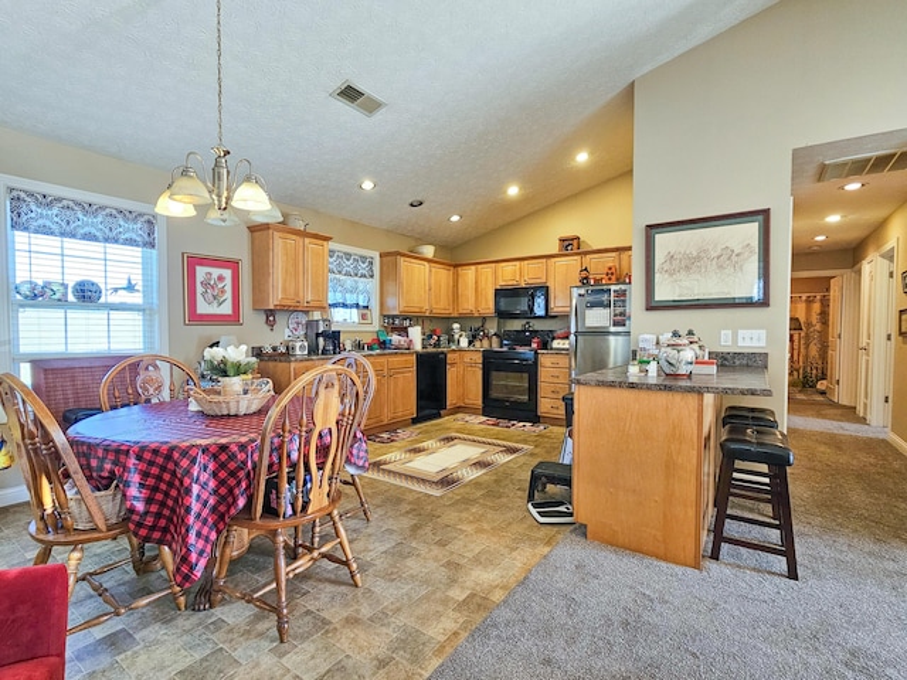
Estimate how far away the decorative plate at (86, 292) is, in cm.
336.6
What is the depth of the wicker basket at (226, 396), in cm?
205.5
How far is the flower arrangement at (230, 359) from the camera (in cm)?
212.5
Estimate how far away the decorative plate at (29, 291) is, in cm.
310.1
